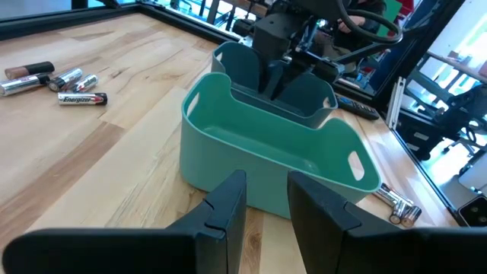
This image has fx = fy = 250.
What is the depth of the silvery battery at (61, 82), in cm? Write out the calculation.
True size ≈ 4.8 cm
Edge pixels: (49, 88), (82, 72)
Apparent size = √((82 − 49)² + (88 − 72)²) = 37 px
Distance = focal length × true size ÷ apparent size = 250 × 4.8 ÷ 37 = 32.4 cm
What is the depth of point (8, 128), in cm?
24.2
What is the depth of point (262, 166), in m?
0.235
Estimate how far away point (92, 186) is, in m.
0.226
